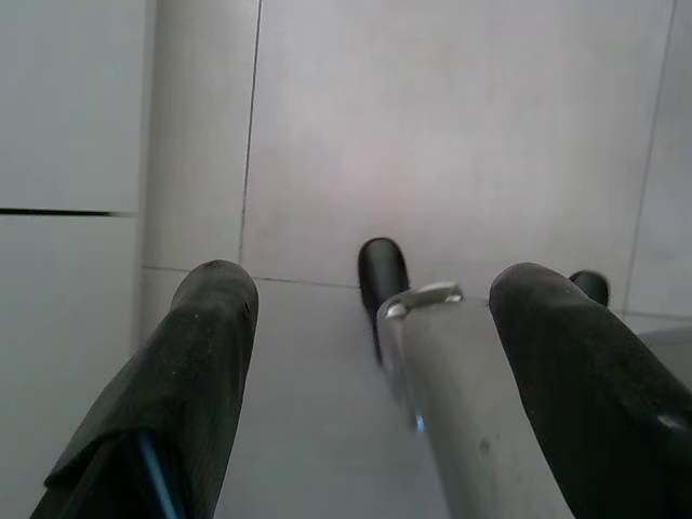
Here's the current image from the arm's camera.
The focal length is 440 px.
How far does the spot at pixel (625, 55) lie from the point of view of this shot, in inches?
24.1 in
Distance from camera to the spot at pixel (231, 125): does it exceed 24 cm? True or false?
True
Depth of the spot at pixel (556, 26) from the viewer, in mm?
604 mm
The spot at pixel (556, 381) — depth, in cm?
7.5 cm
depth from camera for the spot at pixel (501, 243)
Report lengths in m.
0.635 m
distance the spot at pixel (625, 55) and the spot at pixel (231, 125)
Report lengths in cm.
55.5 cm
